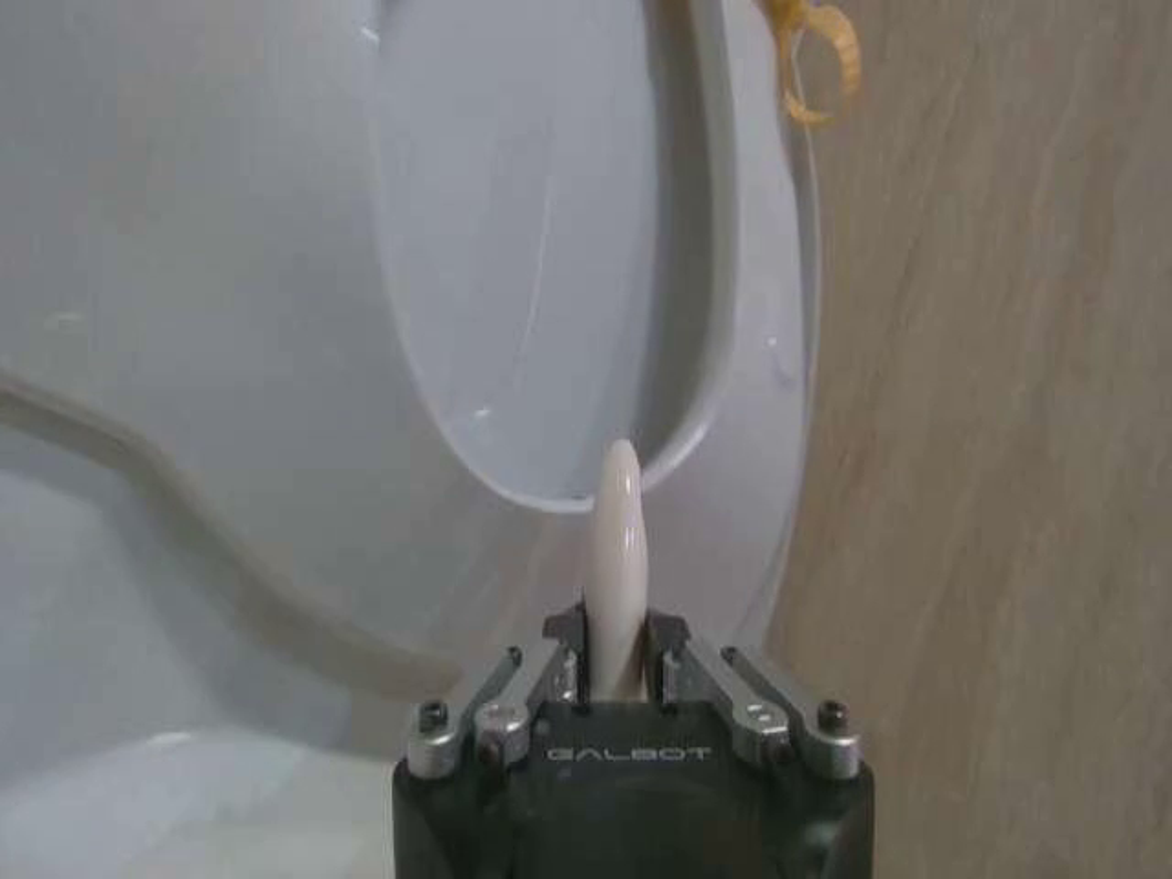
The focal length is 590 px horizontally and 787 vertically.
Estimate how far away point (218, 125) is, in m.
0.157
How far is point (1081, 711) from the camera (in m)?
0.449
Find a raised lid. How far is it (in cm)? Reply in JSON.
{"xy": [200, 275], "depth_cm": 16.3}
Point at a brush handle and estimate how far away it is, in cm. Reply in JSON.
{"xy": [619, 568], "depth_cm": 17.9}
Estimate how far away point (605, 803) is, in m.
0.107
